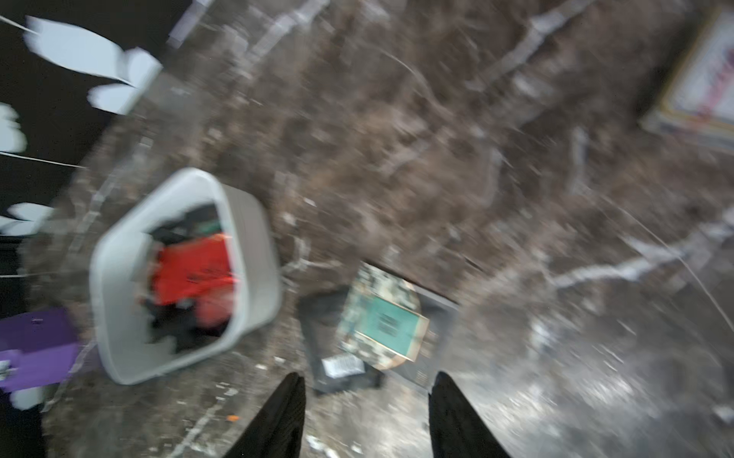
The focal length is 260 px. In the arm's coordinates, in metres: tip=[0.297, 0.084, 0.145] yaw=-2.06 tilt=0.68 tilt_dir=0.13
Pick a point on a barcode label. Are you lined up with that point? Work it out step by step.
Barcode label: at (342, 365)
Where the gripper would land if lowered vertically: (432, 311)
Error right in the picture ≈ -0.085 m
Error up in the picture ≈ -0.055 m
Picture right, in the arm's axes = (cos(yaw), sin(yaw)) = (cos(-2.06), sin(-2.06)) = (-0.470, -0.883)
Picture up, in the arm's axes = (-sin(yaw), cos(yaw)) = (0.883, -0.470)
Move = error right × picture right + error up × picture up = -0.085 × (-0.470, -0.883) + (-0.055) × (0.883, -0.470) = (-0.009, 0.101) m
Target = tip + move = (0.297, 0.084) + (-0.009, 0.101) = (0.288, 0.185) m
Distance to move = √((-0.009)² + 0.101²) = 0.101 m
Lined up (within 0.02 m)? 0.101 ≥ 0.02, so no
